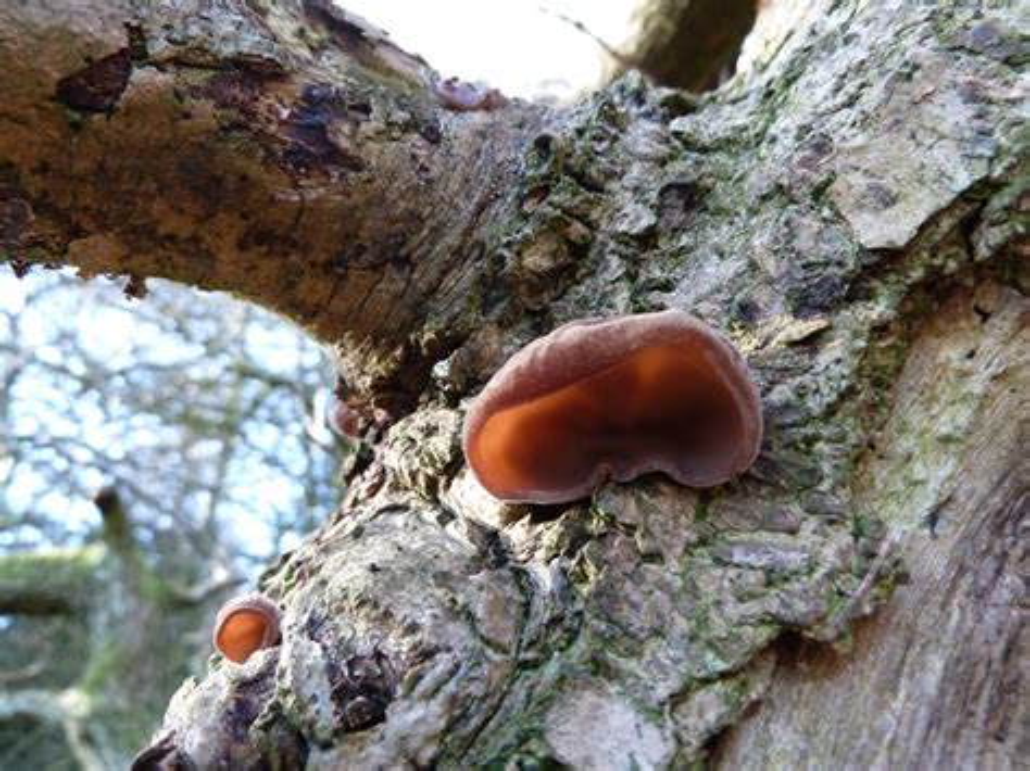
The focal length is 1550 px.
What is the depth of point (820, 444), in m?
0.272
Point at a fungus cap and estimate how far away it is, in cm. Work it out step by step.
Location: (616, 409)
Edges: (463, 435), (757, 387)
Span in the image = √((757 - 463)² + (435 - 387)²) = 298 px
Actual span ≈ 5.3 cm
Depth = focal length × actual span / span in the image = 1550 × 5.3 / 298 = 27.6 cm
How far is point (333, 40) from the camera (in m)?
0.323
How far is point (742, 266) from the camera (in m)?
0.298
